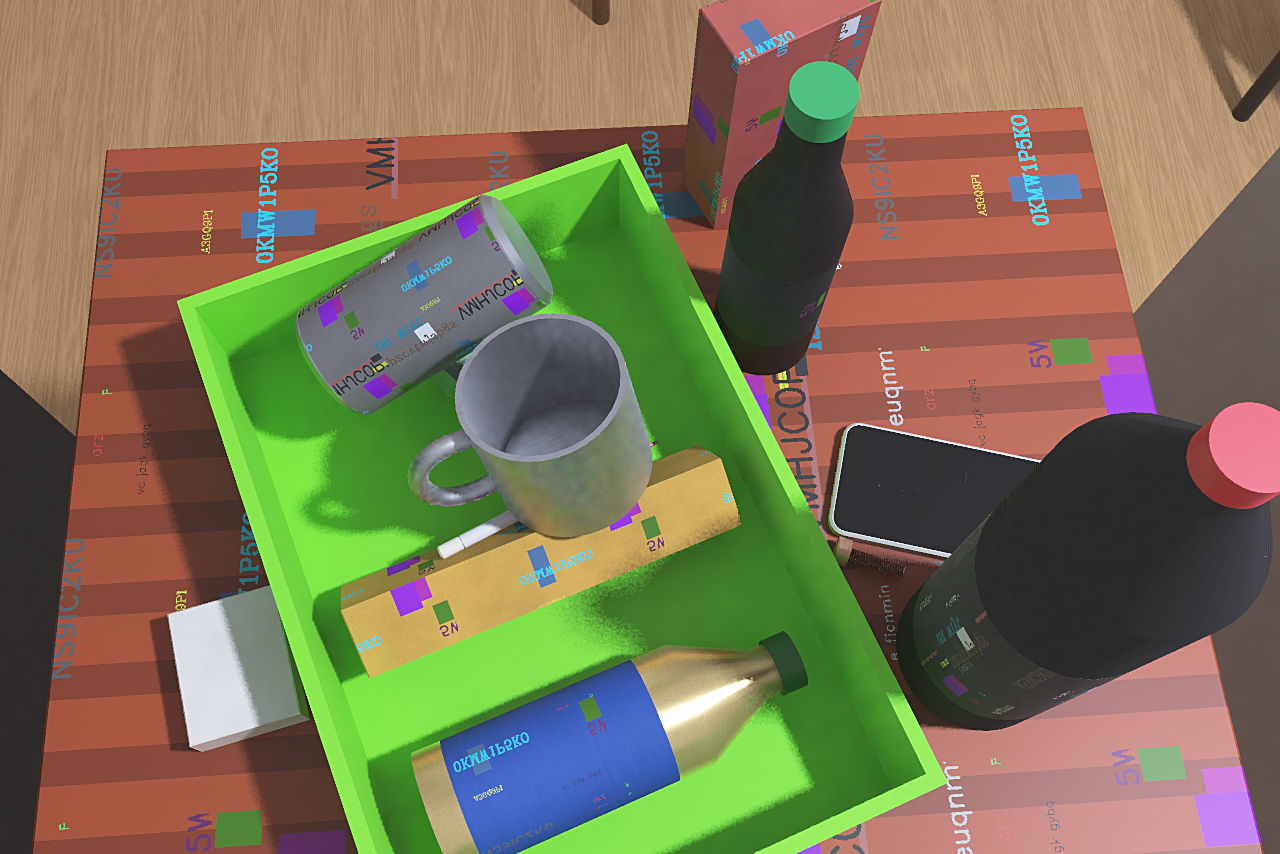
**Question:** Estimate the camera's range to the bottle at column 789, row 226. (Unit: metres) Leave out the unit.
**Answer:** 0.58

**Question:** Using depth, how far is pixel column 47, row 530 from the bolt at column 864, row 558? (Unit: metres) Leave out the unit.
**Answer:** 0.83

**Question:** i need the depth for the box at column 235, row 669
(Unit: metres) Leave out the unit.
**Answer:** 0.63

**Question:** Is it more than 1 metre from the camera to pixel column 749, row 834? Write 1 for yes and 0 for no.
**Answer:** 0

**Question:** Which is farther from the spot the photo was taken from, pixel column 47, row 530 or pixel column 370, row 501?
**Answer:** pixel column 47, row 530

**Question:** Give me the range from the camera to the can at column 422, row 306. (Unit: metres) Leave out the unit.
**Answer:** 0.61

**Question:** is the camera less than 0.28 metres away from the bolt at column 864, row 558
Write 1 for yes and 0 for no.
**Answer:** 0

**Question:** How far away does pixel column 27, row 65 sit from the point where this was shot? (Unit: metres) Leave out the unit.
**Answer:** 1.88

